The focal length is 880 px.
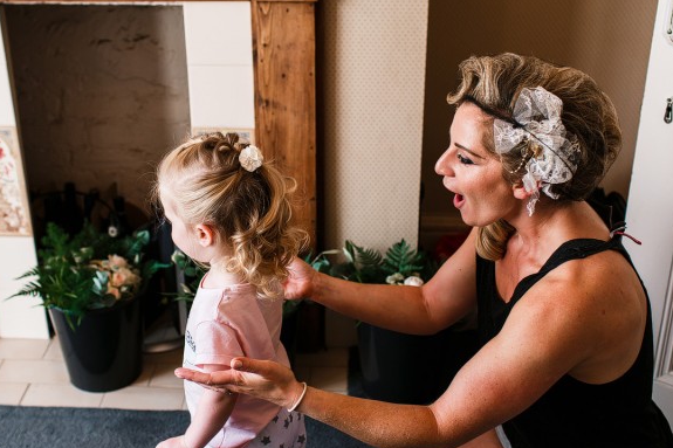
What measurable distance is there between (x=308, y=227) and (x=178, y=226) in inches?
40.1

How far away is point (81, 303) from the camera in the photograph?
8.00 feet

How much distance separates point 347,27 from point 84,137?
1.09 metres

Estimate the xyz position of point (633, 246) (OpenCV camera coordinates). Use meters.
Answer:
(0.75, 0.06, 2.24)

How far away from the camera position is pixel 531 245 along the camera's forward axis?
1640 millimetres

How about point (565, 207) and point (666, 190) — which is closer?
point (565, 207)

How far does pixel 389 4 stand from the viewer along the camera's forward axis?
7.66 ft

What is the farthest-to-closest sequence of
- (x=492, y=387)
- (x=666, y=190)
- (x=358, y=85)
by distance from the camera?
(x=358, y=85), (x=666, y=190), (x=492, y=387)

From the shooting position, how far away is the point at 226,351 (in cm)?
159

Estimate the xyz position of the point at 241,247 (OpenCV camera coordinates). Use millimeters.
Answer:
(-169, 42, 1573)

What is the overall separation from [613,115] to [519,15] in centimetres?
136

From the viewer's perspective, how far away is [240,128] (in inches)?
97.1

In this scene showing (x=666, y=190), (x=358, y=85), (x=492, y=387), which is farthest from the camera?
(x=358, y=85)

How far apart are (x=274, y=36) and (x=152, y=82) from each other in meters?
0.70

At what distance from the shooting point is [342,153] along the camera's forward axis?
8.26 ft

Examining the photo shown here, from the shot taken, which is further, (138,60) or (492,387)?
(138,60)

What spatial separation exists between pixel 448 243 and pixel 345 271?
0.39 meters

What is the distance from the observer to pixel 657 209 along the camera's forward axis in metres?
2.09

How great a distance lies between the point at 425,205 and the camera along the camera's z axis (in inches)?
122

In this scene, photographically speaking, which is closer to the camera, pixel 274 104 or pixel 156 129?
pixel 274 104

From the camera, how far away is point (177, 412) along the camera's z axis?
2.52 meters

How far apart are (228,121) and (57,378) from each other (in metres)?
0.95

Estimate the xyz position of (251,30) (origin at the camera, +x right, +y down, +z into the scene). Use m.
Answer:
(-0.23, -0.52, 2.36)
